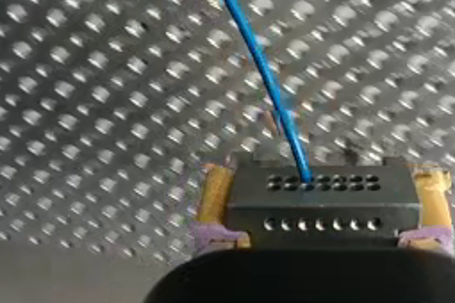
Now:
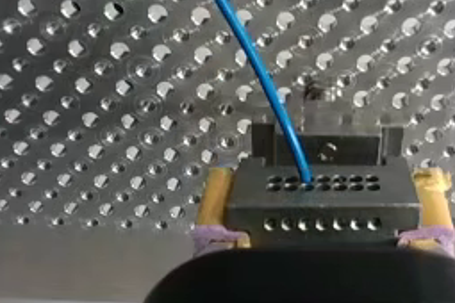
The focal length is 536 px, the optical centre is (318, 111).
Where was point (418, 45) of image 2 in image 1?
[426, 83]
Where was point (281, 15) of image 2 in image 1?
[296, 42]
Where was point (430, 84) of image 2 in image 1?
[435, 121]
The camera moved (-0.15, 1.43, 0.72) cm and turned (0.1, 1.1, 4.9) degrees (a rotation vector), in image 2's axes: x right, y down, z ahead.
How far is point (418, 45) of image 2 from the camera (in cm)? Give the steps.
Match in image 1: (426, 83)
Lens distortion: small
Corrected for the turn = (426, 83) rotated by (-0.1, -1.1, -4.9) degrees = (413, 75)
Disparity in y = 75 - 45 = 30 px
Pixels from centre = 75 - 111 = -36 px
Depth = (focal length × move down - pixels from centre × move ahead) / disparity = (536 × 1.43 - (-36) × 0.72) / 30 = (766.48 - (-25.92)) / 30 = 792.4 / 30 = 26.4 cm
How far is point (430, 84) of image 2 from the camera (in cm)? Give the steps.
Match in image 1: (435, 121)
Lens distortion: small
Corrected for the turn = (435, 121) rotated by (-0.1, -1.1, -4.9) degrees = (425, 112)
Disparity in y = 112 - 84 = 28 px
Pixels from centre = 112 - 111 = 1 px
Depth = (focal length × move down - pixels from centre × move ahead) / disparity = (536 × 1.43 - 1 × 0.72) / 28 = (766.48 - 0.72) / 28 = 765.76 / 28 = 27.3 cm
